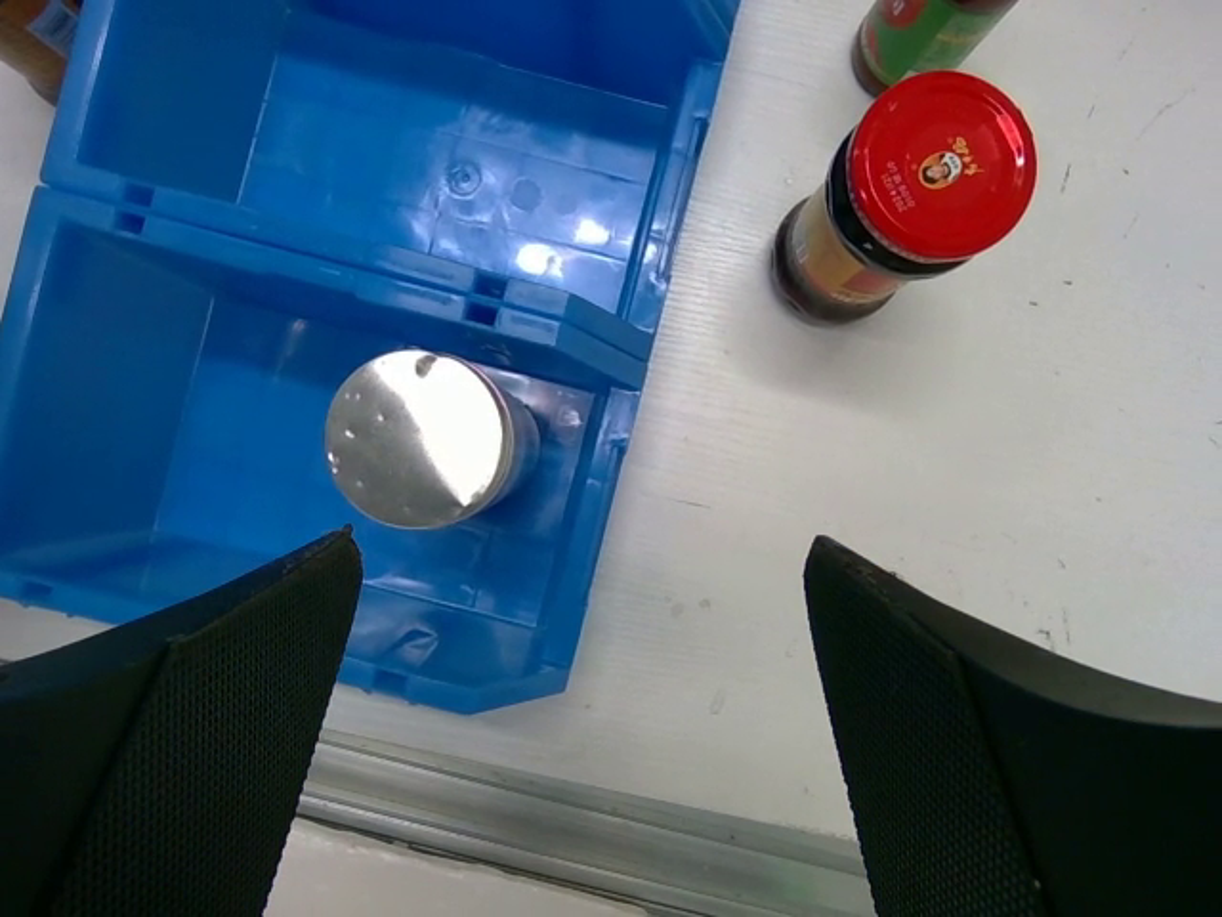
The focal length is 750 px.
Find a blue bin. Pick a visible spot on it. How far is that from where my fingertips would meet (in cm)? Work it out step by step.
Where the fingertips would meet: at (579, 553), depth ≈ 14.9 cm
Blue bin: at (344, 287), depth ≈ 27.6 cm
Forward = object depth - fingertip depth = 27.6 - 14.9 = 12.7 cm
Right of the fingertips ≈ -9.3 cm
Down from the fingertips ≈ -8.4 cm
Straight-line distance = √(forward² + right² + down²) = √(12.7² + (-9.3)² + (-8.4)²) = 17.8 cm
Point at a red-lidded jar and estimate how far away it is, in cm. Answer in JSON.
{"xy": [936, 169], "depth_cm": 25.9}
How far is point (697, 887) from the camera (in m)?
0.399
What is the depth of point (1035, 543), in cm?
39.6
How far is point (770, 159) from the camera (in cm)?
39.2
